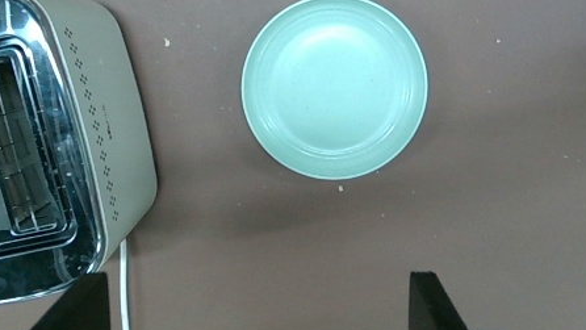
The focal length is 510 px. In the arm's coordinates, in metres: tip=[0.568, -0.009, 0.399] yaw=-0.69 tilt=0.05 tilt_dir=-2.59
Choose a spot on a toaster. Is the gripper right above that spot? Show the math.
Toaster: pixel (112, 124)
Going straight down, the gripper lands at: (289, 98)
Offset right in the picture ≈ -0.157 m
Offset up in the picture ≈ -0.005 m
Picture right, in the arm's axes = (cos(yaw), sin(yaw)) = (cos(-0.69), sin(-0.69)) = (0.771, -0.637)
Picture up, in the arm's axes = (-sin(yaw), cos(yaw)) = (0.637, 0.771)
Move = offset right × picture right + offset up × picture up = -0.157 × (0.771, -0.637) + (-0.005) × (0.637, 0.771) = (-0.124, 0.096) m
Target = tip + move = (0.568, -0.009) + (-0.124, 0.096) = (0.444, 0.087) m
Length of the move = √((-0.124)² + 0.096²) = 0.157 m
Lined up (within 0.02 m)? 0.157 ≥ 0.02, so no
